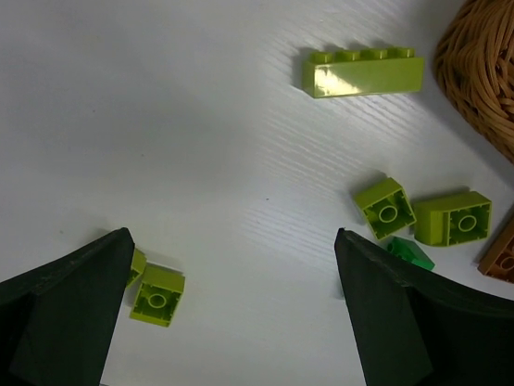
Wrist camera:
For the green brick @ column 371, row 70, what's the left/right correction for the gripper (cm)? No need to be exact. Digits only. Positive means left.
-8
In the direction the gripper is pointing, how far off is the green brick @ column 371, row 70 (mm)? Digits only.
99
